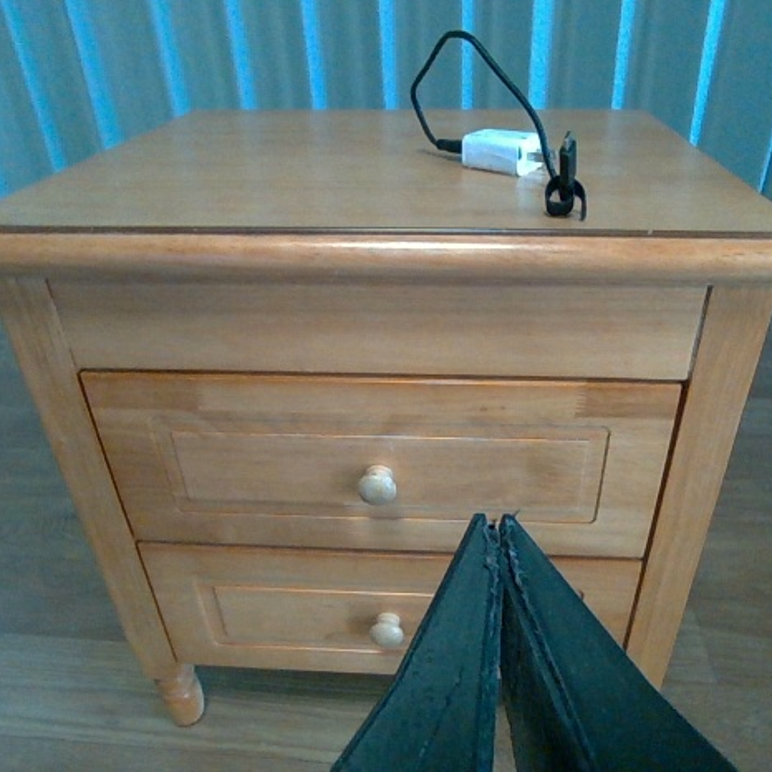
How long is it, the drawer seen at x=221, y=458? (in centimetres)
38.2 centimeters
What is the direct line distance between the round pale knob seen at x=376, y=482 and the drawer seen at x=221, y=458? (in centimetres)
11.1 centimeters
